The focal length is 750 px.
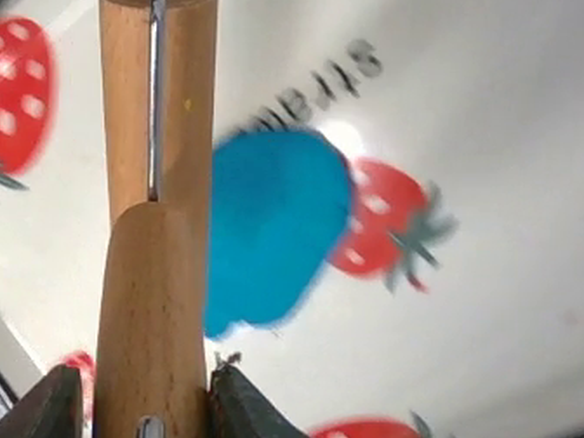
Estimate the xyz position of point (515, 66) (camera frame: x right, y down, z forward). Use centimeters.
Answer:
(7.3, -5.1, 27.8)

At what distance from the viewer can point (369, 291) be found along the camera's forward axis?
31.1 cm

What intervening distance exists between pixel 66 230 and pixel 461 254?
168mm

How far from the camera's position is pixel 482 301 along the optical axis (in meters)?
0.303

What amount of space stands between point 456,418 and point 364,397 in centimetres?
3.7

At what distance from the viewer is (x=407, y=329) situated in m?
0.312

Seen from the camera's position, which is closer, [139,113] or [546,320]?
[139,113]

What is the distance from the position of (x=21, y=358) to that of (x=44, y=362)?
1.3 centimetres

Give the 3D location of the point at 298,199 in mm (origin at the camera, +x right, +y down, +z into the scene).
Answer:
(1, -7, 304)

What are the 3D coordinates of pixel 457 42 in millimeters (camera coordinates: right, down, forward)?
(55, -60, 279)

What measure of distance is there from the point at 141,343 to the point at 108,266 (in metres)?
0.033

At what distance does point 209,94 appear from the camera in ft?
0.672

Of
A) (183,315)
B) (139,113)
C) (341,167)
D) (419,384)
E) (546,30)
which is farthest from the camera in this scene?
(419,384)

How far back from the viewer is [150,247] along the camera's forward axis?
172 mm

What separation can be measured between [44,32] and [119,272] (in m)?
0.179

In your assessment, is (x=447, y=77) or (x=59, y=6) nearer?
(x=447, y=77)

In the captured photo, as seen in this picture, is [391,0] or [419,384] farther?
[419,384]

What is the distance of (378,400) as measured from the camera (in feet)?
1.062

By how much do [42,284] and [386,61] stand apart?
0.183 metres

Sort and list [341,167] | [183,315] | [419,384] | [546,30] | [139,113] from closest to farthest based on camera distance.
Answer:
[183,315] < [139,113] < [546,30] < [341,167] < [419,384]

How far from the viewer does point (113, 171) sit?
0.205 metres

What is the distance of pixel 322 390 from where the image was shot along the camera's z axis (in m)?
0.328

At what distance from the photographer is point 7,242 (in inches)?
13.42
